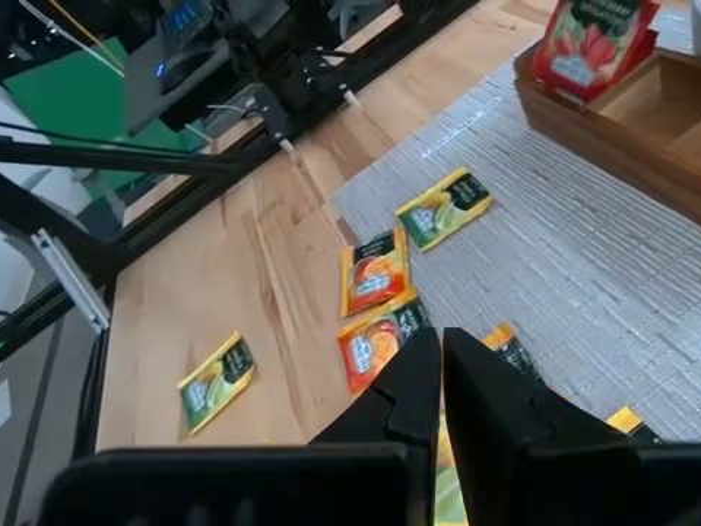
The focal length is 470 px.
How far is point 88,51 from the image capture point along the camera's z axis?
3295 mm

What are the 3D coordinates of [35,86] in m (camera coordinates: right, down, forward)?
(-2.043, -1.151, 3.310)

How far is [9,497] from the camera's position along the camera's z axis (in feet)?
6.935

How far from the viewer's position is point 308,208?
21.19 inches

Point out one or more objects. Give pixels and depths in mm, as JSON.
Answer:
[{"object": "red tea packet", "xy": [590, 41], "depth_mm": 324}]

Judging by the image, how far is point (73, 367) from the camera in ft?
8.163

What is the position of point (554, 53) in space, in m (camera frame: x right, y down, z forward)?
(0.157, -0.162, 0.347)

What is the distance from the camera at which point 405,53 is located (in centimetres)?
64.0

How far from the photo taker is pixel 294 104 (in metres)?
0.641

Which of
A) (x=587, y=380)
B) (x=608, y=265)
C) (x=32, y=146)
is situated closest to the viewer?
(x=587, y=380)

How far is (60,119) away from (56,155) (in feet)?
11.024

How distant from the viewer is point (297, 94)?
637mm

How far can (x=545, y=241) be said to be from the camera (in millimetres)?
332

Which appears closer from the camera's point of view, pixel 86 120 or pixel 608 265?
pixel 608 265

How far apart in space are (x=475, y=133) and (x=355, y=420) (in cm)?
43.4

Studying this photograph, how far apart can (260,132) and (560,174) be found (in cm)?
45.5

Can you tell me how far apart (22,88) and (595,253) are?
3.926 m

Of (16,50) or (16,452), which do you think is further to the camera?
(16,50)
